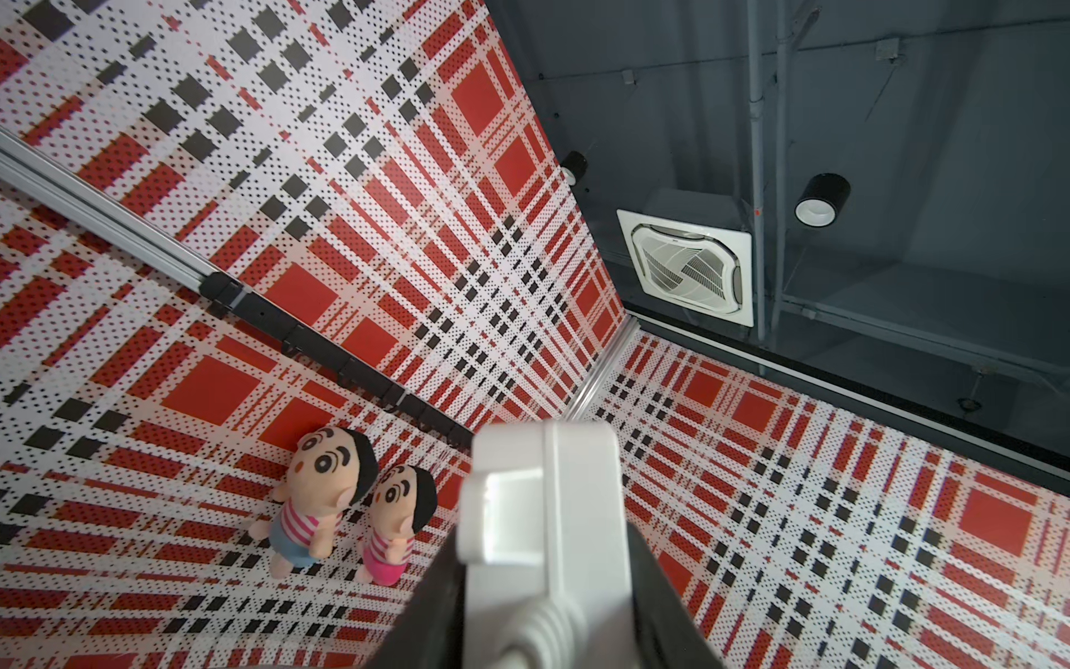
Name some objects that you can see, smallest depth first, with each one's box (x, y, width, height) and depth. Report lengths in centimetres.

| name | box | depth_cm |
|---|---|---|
| cartoon boy figurine | [248, 427, 130, 152] | 49.4 |
| cartoon boy figurine | [356, 465, 81, 121] | 60.6 |
| black cylindrical spotlight | [795, 173, 55, 54] | 164.7 |

